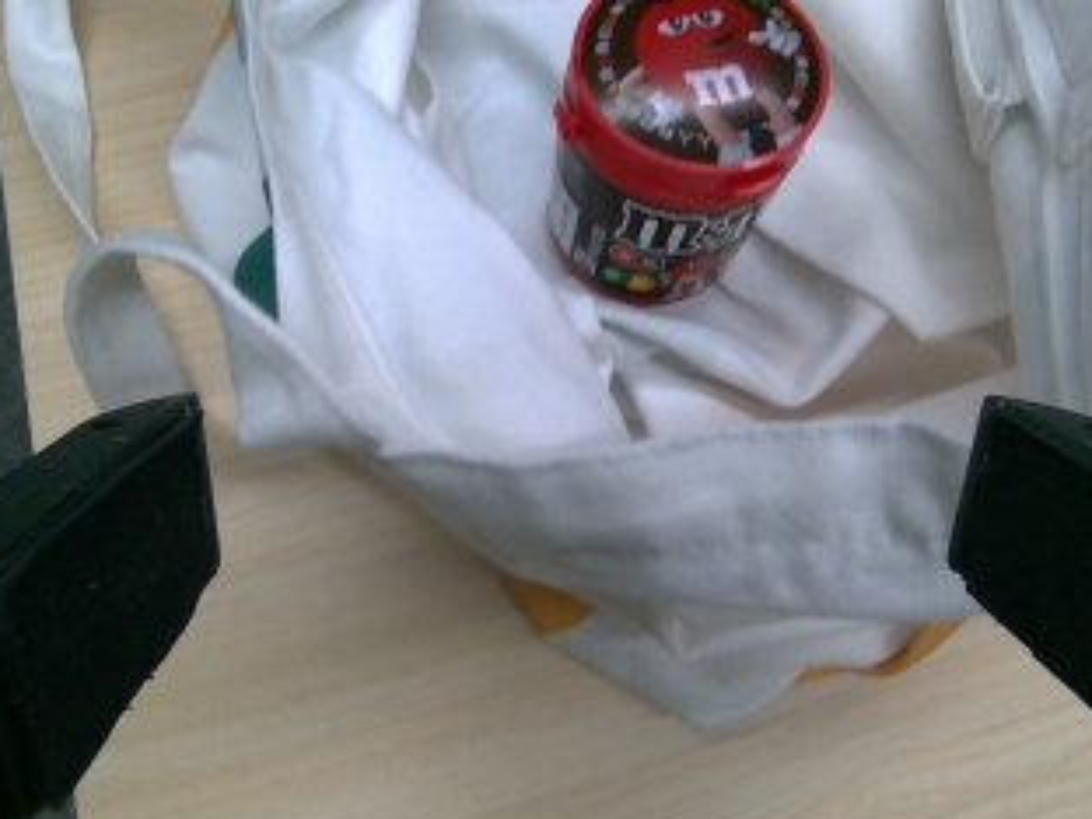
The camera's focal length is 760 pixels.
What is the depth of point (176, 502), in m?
0.083
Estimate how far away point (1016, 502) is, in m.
0.082
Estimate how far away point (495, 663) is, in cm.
21.9
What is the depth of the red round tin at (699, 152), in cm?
18.6
